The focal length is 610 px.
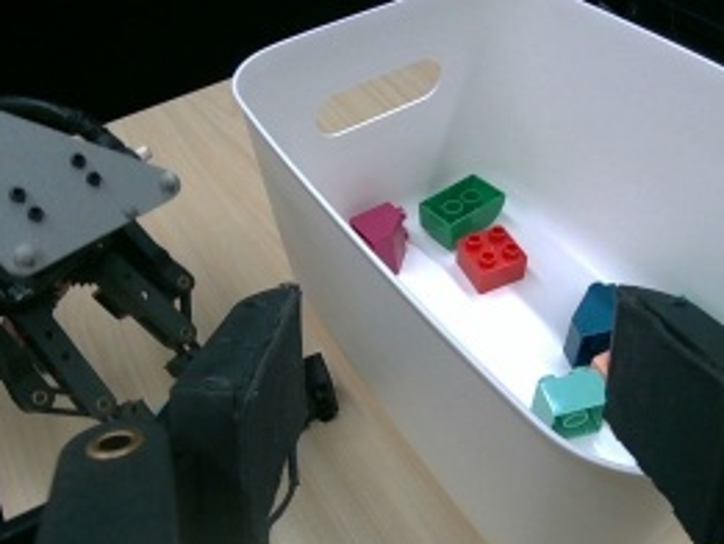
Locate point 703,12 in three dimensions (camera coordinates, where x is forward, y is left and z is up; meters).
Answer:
(1.577, -0.924, 0.703)

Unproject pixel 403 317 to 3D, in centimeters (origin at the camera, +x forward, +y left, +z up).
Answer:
(19.9, -1.4, -1.5)

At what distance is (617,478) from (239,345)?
111 mm

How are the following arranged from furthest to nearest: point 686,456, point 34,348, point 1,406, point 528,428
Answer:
point 1,406
point 34,348
point 528,428
point 686,456

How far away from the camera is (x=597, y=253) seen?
364 mm

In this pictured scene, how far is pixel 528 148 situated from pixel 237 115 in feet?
0.869

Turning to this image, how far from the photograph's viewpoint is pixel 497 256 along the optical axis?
35.7 centimetres

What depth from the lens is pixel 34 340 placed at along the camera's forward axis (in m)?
0.231

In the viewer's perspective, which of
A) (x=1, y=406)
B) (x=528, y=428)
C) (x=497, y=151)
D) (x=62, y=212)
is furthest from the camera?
(x=497, y=151)

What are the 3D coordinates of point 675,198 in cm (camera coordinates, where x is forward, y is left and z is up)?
(30.0, -16.1, 3.8)

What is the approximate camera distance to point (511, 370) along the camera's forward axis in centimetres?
32.6

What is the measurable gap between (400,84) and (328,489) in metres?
0.369

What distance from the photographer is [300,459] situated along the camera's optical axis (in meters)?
0.308

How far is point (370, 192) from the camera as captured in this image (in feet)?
1.267

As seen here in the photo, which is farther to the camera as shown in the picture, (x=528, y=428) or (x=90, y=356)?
(x=90, y=356)

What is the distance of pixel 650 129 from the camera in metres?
0.297

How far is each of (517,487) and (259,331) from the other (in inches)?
5.34

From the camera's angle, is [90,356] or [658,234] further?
[90,356]

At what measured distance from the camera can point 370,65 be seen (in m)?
0.328

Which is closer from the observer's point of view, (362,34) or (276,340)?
(276,340)

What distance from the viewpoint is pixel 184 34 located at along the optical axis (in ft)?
2.963

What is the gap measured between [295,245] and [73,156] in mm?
124

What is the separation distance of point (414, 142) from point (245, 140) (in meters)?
0.176
